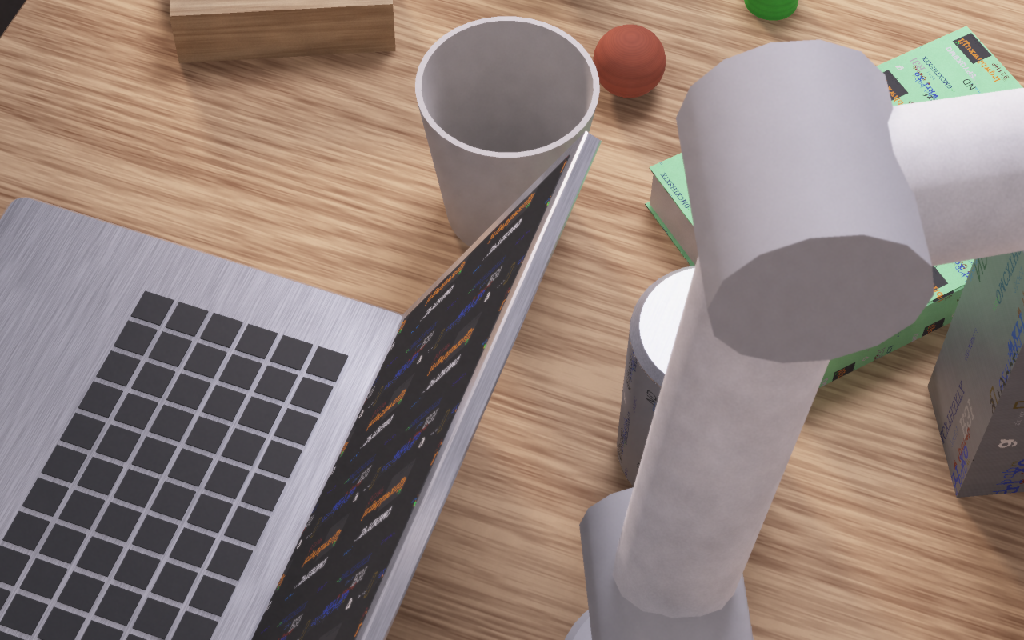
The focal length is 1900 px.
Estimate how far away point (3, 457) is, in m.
0.904
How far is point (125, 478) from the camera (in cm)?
89.8
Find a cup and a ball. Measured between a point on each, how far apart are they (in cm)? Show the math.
Cup: at (501, 110), depth ≈ 98.8 cm
Ball: at (630, 61), depth ≈ 101.5 cm
Gap across the image ≈ 7.5 cm
Depth gap = 101.5 - 98.8 = 2.7 cm
Total distance = √(gap across the image² + depth gap²) = √(7.5² + 2.7²) = 8.0 cm
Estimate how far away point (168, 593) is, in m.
0.865
